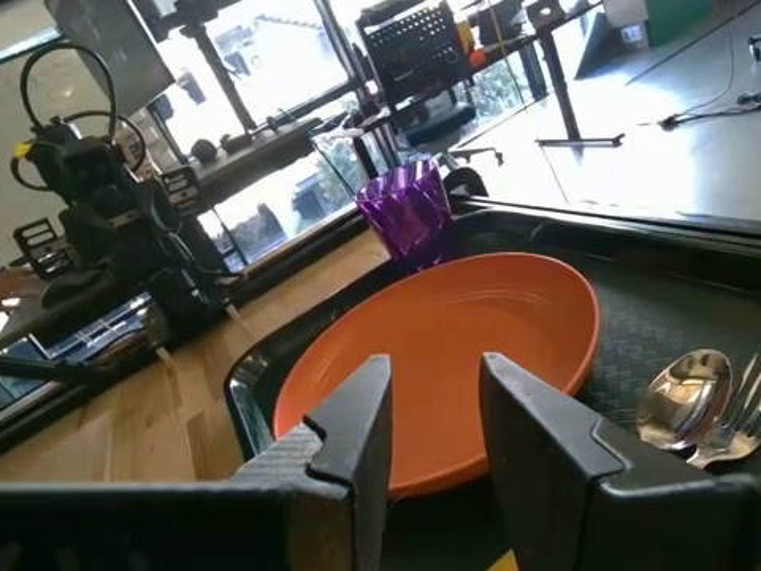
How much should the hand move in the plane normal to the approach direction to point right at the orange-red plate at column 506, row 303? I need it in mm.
85 right; 108 down
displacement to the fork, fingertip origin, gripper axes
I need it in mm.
164 right; 103 down; 118 forward
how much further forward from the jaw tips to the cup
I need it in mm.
401
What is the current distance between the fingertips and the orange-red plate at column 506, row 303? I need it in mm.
331
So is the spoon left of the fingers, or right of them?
right
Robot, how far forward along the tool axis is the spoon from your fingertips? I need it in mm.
131
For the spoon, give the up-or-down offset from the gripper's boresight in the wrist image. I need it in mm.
93 down
